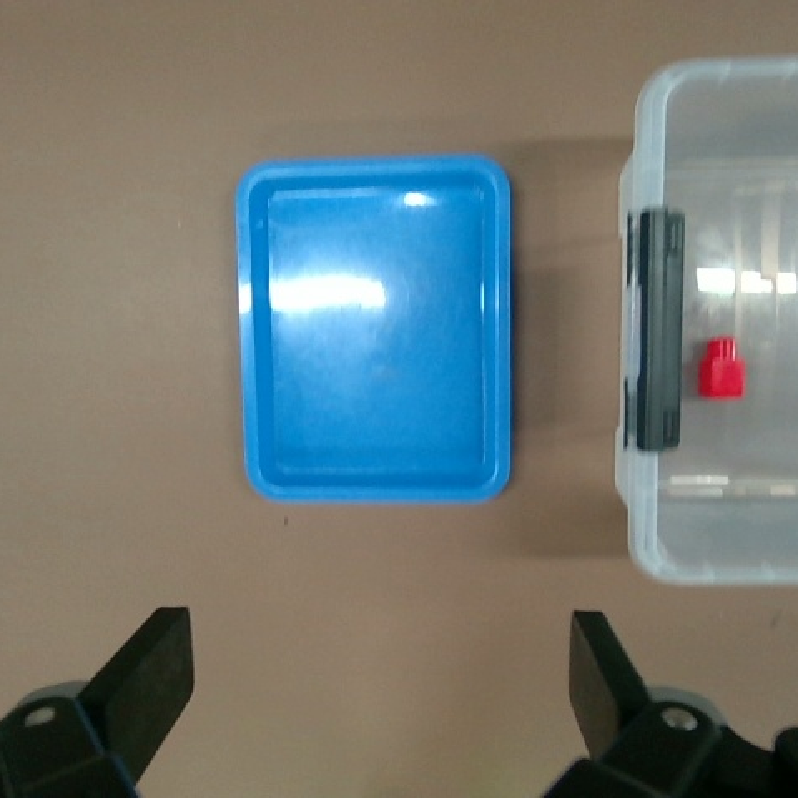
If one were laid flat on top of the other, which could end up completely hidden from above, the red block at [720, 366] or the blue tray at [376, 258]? the red block
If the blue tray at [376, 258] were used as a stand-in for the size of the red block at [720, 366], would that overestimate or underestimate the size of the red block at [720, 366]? overestimate
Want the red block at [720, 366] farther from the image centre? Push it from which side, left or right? left
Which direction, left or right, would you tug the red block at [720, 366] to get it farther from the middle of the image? right
